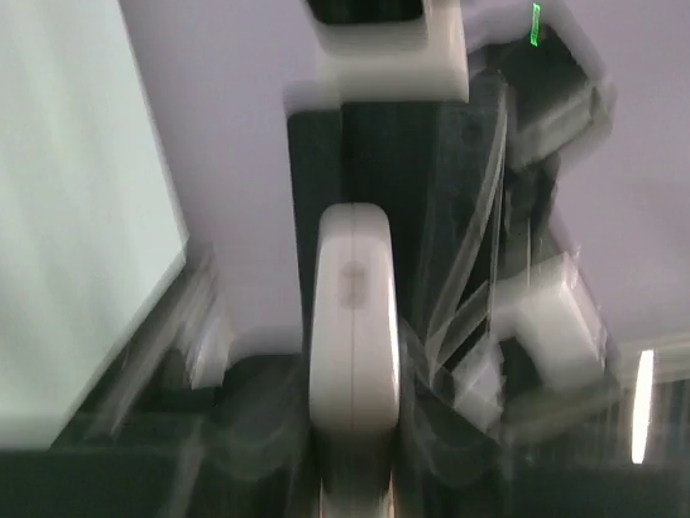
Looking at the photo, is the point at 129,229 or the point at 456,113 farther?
the point at 129,229

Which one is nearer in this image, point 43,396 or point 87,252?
point 43,396

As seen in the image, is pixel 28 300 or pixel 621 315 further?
pixel 621 315

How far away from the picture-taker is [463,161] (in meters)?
0.172

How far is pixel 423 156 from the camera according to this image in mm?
175

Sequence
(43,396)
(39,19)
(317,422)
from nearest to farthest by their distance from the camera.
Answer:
(317,422) → (43,396) → (39,19)

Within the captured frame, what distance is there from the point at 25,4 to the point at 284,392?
0.415 metres

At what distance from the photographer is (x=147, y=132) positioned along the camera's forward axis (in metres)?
0.584

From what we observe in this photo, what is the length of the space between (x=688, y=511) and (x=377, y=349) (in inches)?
2.63

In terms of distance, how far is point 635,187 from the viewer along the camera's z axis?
712 mm

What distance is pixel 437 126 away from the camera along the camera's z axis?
0.574 feet

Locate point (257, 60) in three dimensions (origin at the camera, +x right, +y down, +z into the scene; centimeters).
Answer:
(-11.4, -25.8, 64.9)

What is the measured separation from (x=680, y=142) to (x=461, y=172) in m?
0.694

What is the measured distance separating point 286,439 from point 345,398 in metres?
0.015

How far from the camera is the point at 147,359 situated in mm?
486

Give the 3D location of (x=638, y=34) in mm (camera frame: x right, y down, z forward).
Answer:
(387, -296, 636)

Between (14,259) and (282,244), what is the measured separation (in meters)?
0.440

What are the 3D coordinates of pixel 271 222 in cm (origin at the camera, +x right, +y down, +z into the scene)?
(-10.8, -5.2, 73.0)

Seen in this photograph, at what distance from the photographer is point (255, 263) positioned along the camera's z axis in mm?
753

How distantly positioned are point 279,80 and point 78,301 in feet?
1.312

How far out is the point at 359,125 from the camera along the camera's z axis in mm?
182

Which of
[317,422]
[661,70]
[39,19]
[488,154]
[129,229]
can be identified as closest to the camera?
[317,422]

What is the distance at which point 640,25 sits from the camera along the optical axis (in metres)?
0.632
